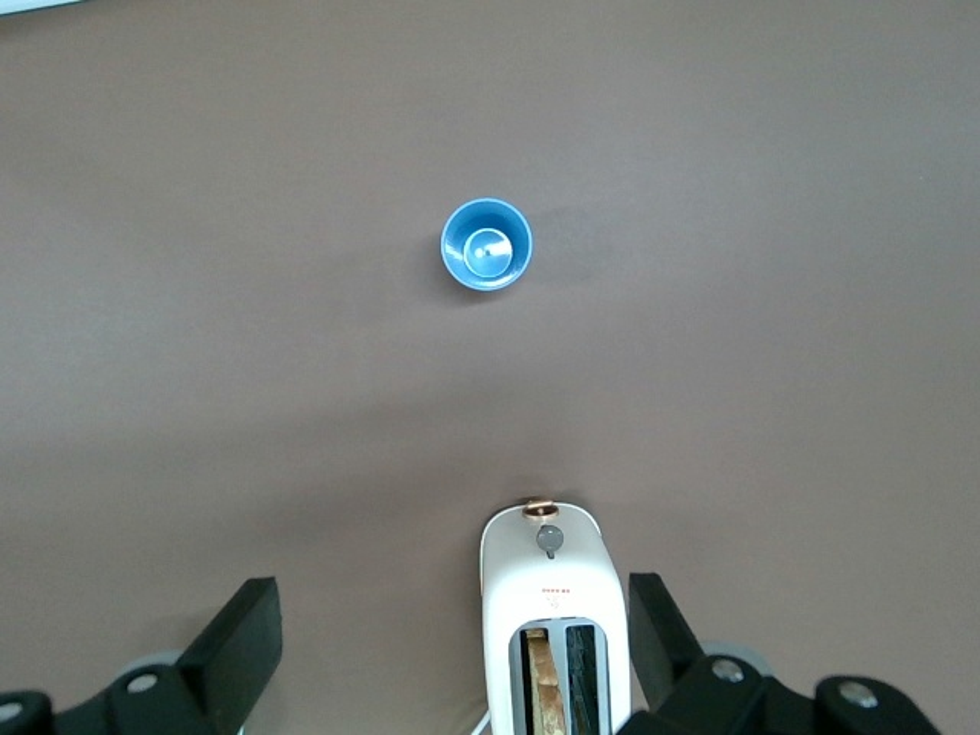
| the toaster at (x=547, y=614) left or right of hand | right |
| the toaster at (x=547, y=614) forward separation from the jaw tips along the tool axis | 0.329 meters |
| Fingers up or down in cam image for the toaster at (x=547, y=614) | down |
